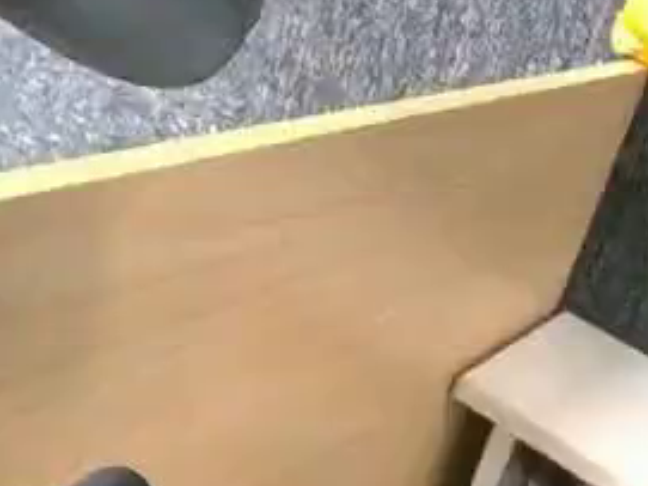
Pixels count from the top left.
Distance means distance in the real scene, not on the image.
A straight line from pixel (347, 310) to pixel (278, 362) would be 4.7 centimetres long.
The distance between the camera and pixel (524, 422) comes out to 58.4 centimetres.
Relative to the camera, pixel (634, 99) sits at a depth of 63.6 centimetres.
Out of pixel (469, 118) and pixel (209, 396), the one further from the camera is pixel (469, 118).
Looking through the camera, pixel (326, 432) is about 51.4 centimetres away.
